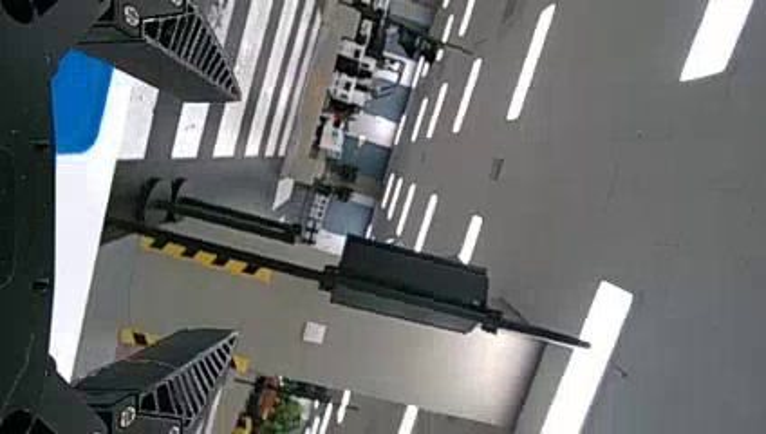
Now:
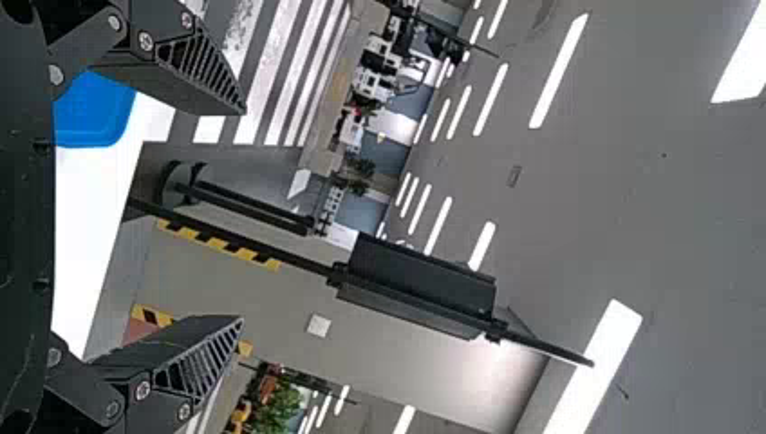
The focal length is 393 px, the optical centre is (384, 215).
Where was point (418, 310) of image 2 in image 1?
[413, 307]
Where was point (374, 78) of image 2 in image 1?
[351, 83]
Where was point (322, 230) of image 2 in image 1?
[310, 239]
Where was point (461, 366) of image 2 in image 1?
[460, 360]
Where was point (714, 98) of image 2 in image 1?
[682, 77]
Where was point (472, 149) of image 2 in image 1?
[453, 145]
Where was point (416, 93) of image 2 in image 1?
[393, 94]
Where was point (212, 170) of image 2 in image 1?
[192, 186]
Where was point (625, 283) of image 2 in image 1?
[614, 263]
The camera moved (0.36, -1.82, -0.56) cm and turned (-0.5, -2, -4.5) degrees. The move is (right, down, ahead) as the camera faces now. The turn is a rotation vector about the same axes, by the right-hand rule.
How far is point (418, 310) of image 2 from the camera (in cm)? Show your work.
Same point in image 1: (413, 307)
Lens distortion: small
Without the rotation = (413, 307) rotated by (0.5, 2, 4.5) degrees = (420, 306)
Parallax in y = 306 - 310 = -4 px, too small to triangulate
Depth by eye ≈ 170.7 cm
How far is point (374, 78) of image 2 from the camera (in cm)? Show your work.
Same point in image 1: (351, 83)
Lens distortion: small
Without the rotation = (351, 83) rotated by (0.5, 2, 4.5) degrees = (375, 78)
Parallax in x = 375 - 374 = 1 px, too small to triangulate
Depth by eye ≈ 753.9 cm
